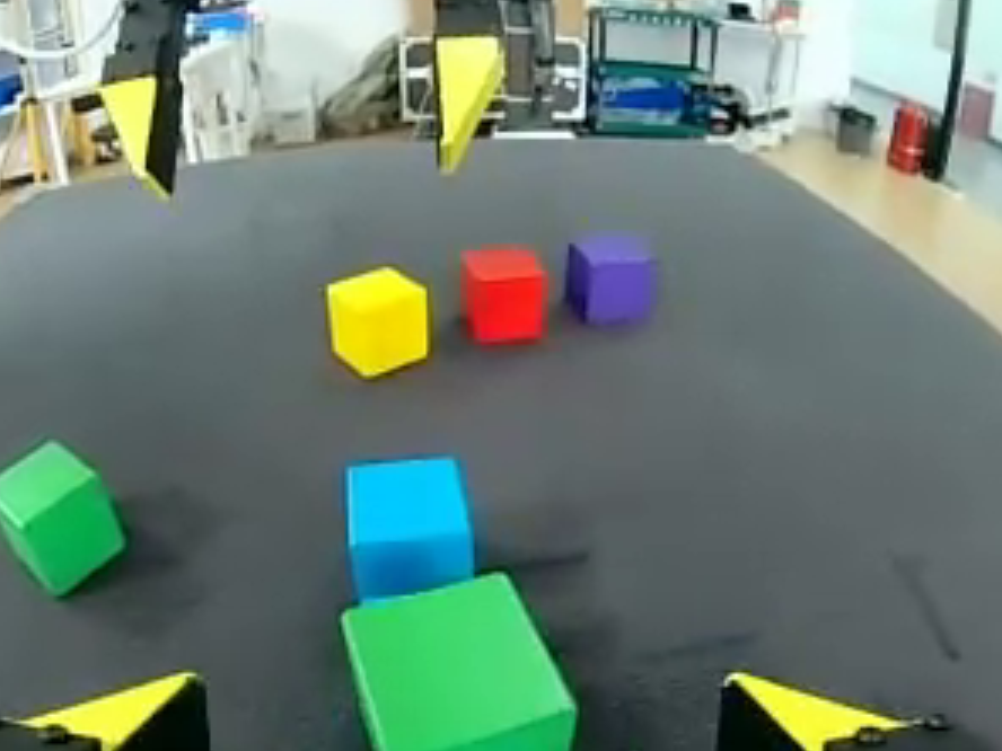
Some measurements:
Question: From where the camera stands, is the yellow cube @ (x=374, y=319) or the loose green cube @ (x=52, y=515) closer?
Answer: loose green cube

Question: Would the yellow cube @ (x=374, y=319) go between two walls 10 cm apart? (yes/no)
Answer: Yes.

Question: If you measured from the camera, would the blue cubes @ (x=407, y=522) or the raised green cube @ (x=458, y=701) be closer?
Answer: raised green cube

